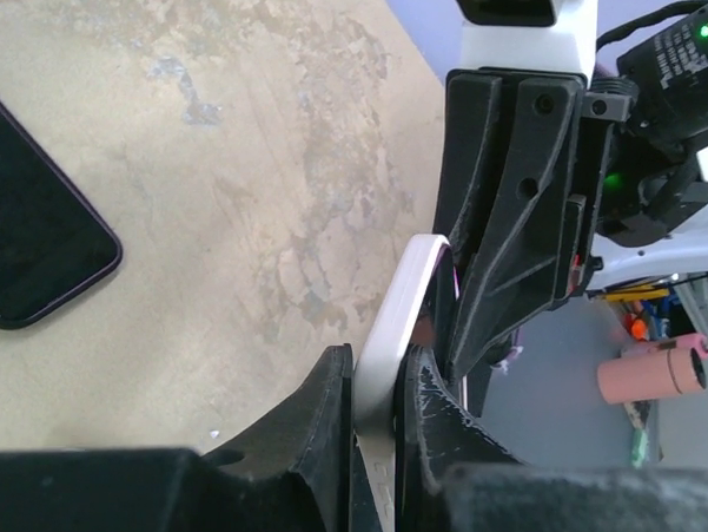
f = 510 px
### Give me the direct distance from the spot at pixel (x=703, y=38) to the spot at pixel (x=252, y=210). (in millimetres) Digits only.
303

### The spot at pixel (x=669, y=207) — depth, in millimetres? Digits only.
292

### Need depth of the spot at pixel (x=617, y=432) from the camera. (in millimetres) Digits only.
720

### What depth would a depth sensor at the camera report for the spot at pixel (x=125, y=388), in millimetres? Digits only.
298

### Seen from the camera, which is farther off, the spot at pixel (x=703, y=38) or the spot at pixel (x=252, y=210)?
spot at pixel (x=252, y=210)

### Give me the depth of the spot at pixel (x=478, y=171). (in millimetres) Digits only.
207

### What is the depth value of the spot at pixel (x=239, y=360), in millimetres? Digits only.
351

